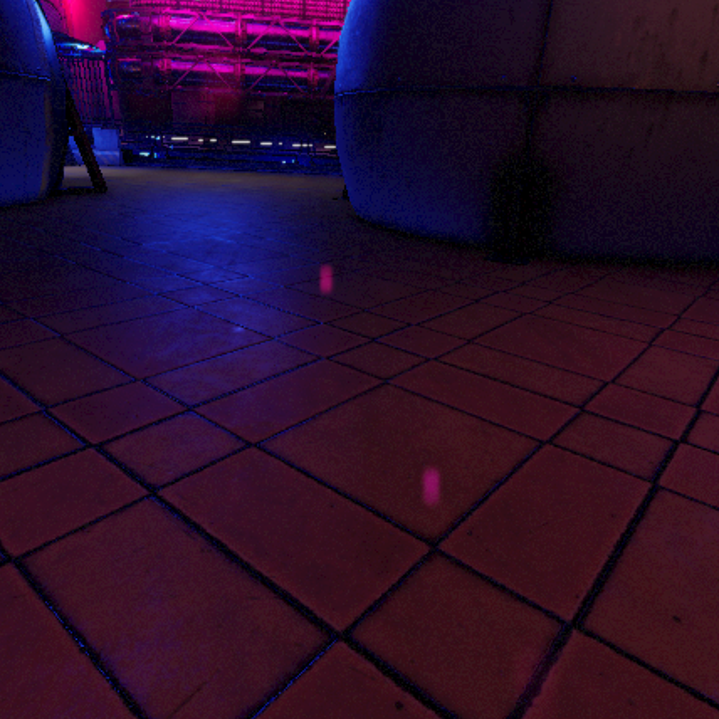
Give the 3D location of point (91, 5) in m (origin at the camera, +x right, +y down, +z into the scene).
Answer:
(-23.79, -31.46, 49.01)

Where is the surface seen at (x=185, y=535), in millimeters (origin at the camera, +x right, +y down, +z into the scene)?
(-546, 556, 1701)

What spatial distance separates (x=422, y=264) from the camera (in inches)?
218

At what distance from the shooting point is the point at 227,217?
7891mm

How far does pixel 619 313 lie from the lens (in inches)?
166

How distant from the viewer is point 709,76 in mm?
5085

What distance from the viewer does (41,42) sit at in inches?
311

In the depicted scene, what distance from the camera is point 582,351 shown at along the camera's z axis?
3.38 meters

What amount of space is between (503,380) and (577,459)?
78 centimetres

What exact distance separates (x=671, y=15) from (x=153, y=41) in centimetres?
4280

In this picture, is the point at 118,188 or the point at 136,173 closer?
the point at 118,188

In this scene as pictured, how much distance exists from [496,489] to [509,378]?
107 cm

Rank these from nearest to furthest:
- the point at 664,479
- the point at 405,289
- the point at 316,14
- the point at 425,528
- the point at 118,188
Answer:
1. the point at 425,528
2. the point at 664,479
3. the point at 405,289
4. the point at 118,188
5. the point at 316,14

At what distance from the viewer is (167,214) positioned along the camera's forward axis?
7.91 metres

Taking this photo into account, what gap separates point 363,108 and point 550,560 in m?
6.68

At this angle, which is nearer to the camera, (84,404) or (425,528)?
(425,528)

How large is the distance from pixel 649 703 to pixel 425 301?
130 inches

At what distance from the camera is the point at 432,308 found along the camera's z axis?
13.5 feet

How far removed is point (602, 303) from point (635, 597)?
3.40 m

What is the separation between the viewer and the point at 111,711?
3.86 ft

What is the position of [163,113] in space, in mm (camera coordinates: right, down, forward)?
(-19051, -24020, 53462)

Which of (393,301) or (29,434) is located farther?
(393,301)

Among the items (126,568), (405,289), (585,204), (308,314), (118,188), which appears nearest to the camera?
(126,568)
